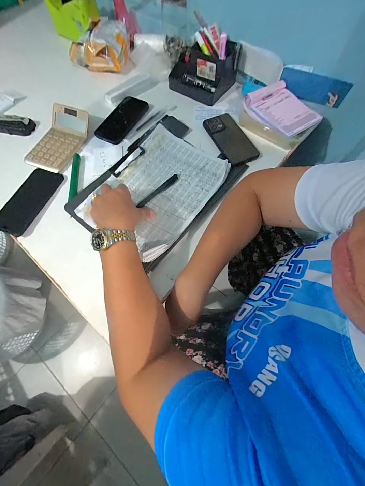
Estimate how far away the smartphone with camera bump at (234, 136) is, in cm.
47.7
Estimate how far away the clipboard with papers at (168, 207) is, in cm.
43.0
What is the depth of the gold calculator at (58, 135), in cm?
48.4
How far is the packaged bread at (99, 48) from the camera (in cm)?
58.7
